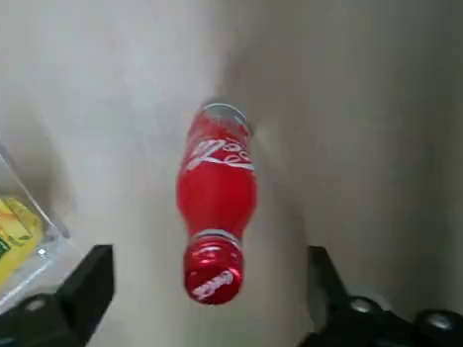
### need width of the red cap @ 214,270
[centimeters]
2.7

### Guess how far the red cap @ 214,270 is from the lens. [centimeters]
17.4

